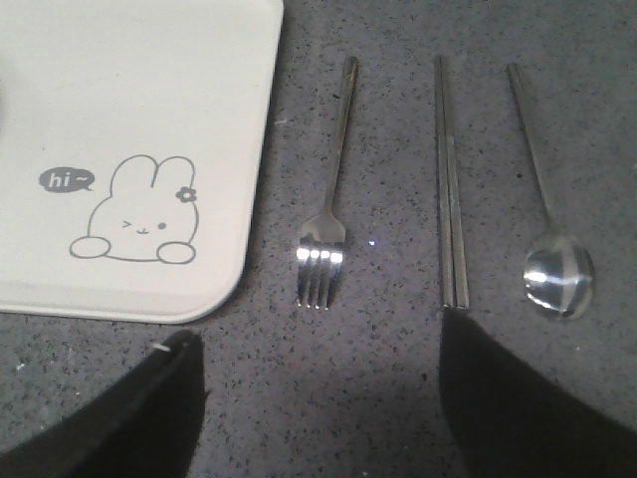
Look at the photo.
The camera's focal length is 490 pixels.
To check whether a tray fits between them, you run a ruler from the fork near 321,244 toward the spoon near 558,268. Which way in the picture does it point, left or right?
Right.
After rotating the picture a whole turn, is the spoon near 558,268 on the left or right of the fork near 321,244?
Right.
